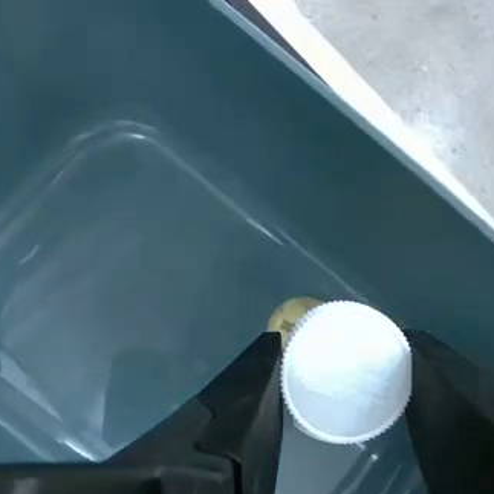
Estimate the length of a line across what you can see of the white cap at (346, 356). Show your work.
Physical span ≈ 2.7 cm
Opposite edges: (346, 302), (346, 442)
Span in the image = 442 - 302 = 140 px
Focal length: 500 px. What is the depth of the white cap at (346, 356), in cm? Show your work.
Depth = focal length * physical span / span in the image = 500 * 2.7 / 140 = 9.6 cm
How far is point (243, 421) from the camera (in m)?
0.067
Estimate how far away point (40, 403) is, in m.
0.168
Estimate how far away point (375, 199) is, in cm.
13.4
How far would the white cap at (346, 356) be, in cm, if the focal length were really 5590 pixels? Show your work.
Depth = focal length * physical span / span in the image = 5590 * 2.7 / 140 = 107.8 cm
